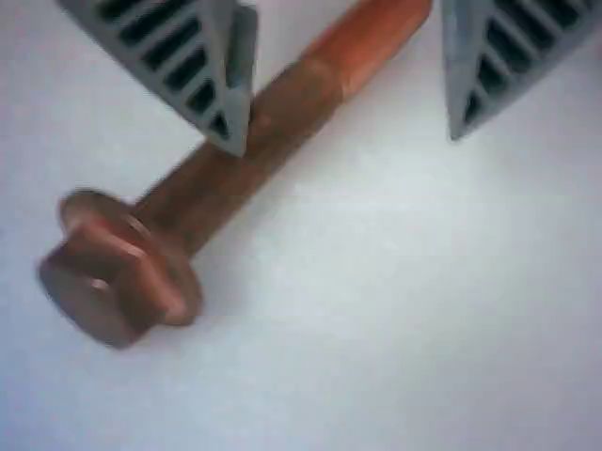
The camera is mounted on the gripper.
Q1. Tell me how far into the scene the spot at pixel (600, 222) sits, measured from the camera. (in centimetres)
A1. The spot at pixel (600, 222) sits about 13.8 cm away.

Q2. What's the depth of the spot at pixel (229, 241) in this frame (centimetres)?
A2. Around 15.3 cm.

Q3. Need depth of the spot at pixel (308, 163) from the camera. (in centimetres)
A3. Around 13.9 cm.

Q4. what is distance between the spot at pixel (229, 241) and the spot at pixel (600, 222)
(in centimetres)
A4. About 12.3 cm, straight-line.

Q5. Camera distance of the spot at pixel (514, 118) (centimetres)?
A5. That's 12.7 cm.

